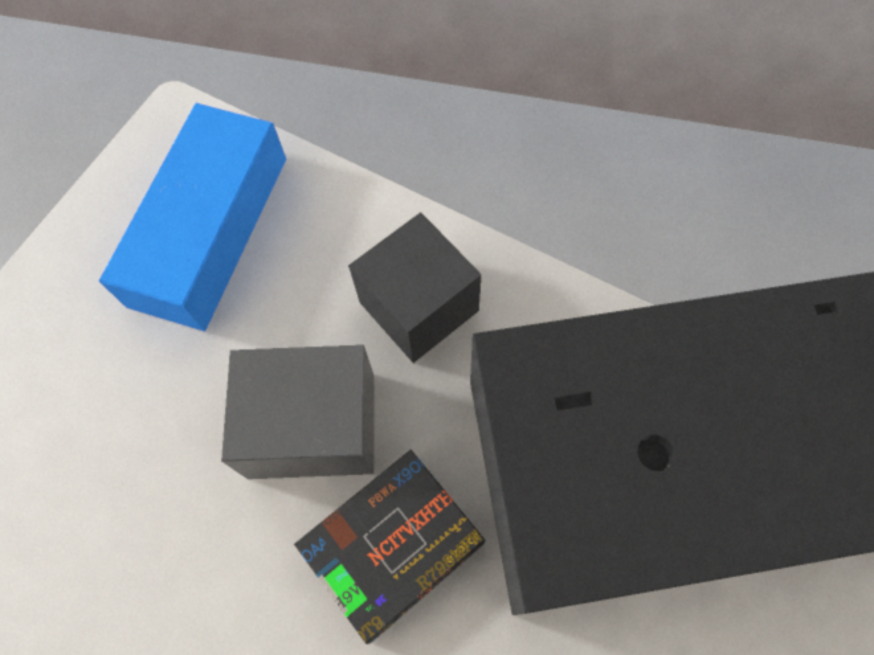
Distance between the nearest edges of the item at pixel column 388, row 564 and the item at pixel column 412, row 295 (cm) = 4.2
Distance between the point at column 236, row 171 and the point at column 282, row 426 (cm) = 12.4
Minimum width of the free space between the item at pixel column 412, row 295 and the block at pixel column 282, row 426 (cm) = 1.6
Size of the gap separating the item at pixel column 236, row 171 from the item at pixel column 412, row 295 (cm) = 6.2
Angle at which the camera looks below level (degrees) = 68
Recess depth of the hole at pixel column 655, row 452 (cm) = 0.7
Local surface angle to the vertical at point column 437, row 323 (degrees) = 0
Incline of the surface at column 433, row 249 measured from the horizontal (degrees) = 0
